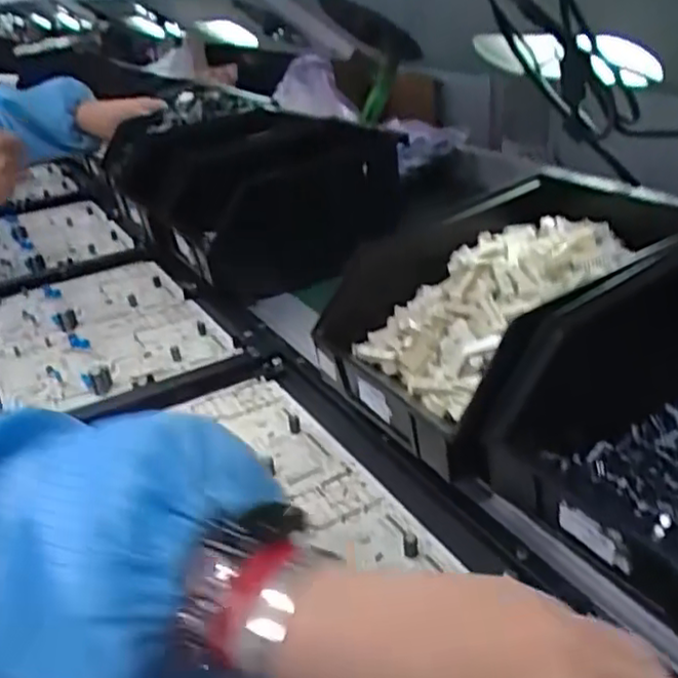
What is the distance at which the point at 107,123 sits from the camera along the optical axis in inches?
43.21

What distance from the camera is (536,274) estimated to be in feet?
1.520

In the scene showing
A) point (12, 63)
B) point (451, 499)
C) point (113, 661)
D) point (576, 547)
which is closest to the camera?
point (113, 661)

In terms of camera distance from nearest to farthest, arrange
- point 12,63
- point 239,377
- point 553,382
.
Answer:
point 553,382, point 239,377, point 12,63

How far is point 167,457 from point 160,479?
12mm

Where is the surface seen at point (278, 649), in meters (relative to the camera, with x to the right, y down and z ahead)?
(-0.019, 0.099, 0.212)

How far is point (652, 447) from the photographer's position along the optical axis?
0.408 m

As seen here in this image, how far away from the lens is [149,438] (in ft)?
0.803

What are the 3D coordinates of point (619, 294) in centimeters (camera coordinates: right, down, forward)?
(15.1, -2.3, 37.1)

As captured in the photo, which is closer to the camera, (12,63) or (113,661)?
(113,661)

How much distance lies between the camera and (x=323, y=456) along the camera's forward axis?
1.528 ft

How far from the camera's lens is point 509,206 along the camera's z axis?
1.711 feet

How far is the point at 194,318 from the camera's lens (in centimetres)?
69.6

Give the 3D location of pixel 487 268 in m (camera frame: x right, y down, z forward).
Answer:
(0.102, -0.048, 0.476)

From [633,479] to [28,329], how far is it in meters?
0.600

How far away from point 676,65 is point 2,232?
880 millimetres

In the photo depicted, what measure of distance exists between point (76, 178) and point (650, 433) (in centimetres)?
109.3

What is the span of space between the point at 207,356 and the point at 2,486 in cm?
37.0

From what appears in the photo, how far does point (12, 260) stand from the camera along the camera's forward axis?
92.6 centimetres

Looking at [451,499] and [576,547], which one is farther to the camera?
[451,499]

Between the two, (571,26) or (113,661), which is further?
(571,26)

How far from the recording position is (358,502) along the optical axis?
42.4 centimetres

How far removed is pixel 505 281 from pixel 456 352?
6.4 cm
